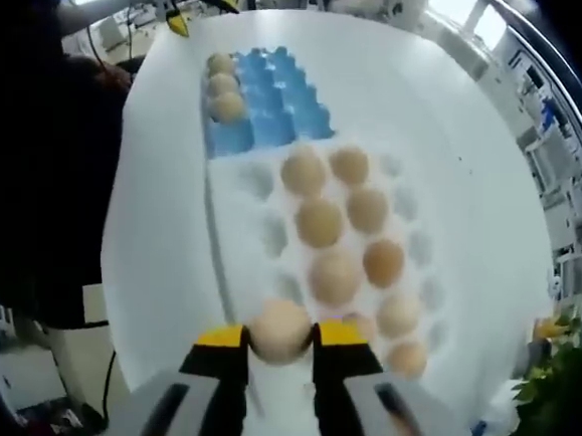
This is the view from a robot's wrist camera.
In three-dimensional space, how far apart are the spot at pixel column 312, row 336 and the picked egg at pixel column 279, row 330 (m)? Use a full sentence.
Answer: The picked egg at pixel column 279, row 330 lies at a distance from the spot at pixel column 312, row 336 of about 0.019 metres.
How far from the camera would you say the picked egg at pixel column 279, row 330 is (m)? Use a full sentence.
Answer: The picked egg at pixel column 279, row 330 is at a depth of 0.092 metres.
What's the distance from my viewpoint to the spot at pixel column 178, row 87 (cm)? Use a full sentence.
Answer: In this image, the depth of the spot at pixel column 178, row 87 is roughly 27.5 centimetres.
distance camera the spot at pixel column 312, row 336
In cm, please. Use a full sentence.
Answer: The camera is separated from the spot at pixel column 312, row 336 by 9.8 centimetres.
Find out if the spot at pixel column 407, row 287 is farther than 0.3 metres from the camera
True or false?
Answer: false
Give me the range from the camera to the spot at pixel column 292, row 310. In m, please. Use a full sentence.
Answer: In camera coordinates, the spot at pixel column 292, row 310 has a depth of 0.104 metres.
